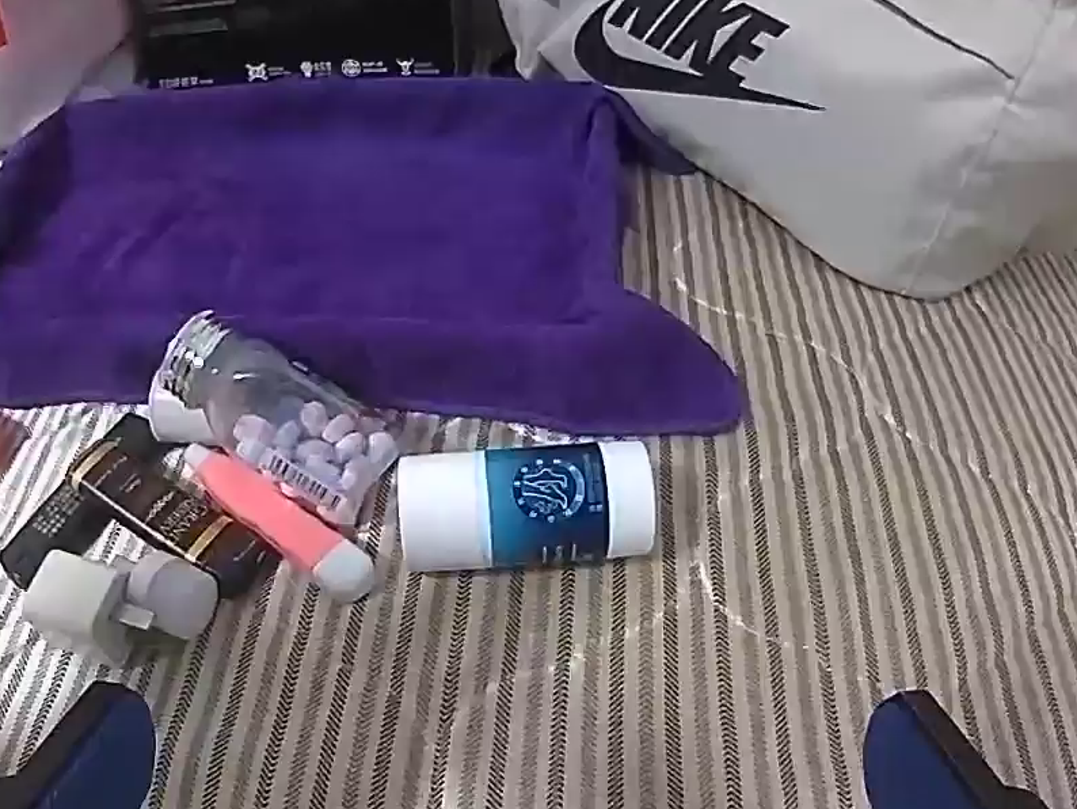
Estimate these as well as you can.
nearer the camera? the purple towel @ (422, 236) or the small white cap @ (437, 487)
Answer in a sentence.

Between the small white cap @ (437, 487) and the purple towel @ (422, 236), the nearer to the camera turns out to be the small white cap.

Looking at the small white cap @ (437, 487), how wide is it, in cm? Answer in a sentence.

The span of the small white cap @ (437, 487) from edge to edge is 2.6 cm.

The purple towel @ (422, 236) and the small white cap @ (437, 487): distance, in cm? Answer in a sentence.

The 3D distance between the purple towel @ (422, 236) and the small white cap @ (437, 487) comes to 17.2 cm.

